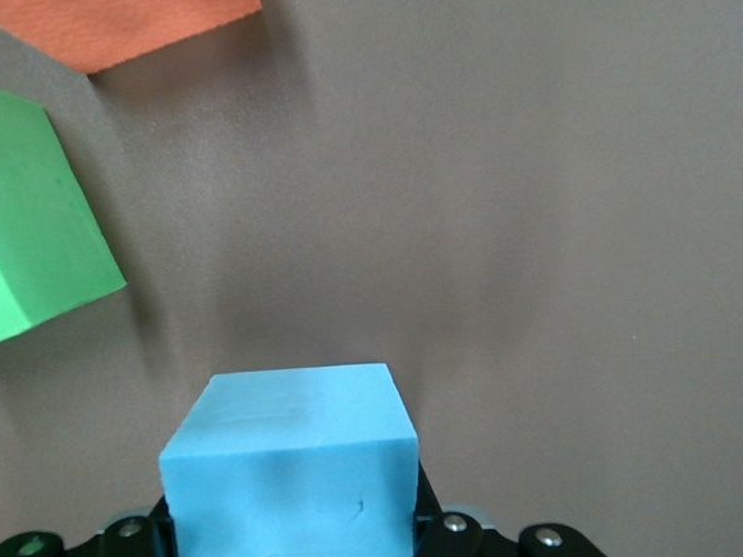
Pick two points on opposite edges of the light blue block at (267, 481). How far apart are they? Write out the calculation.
Real span ≈ 5.9 cm
Opposite edges: (163, 481), (416, 481)
Apparent span = 416 - 163 = 253 px
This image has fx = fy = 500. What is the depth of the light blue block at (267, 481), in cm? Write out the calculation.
Depth = focal length × real span / apparent span = 500 × 5.9 / 253 = 11.7 cm
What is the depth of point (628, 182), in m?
0.168
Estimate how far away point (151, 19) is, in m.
0.132
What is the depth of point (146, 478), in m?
0.176
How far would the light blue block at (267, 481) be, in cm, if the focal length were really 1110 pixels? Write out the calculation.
Depth = focal length × real span / apparent span = 1110 × 5.9 / 253 = 25.9 cm
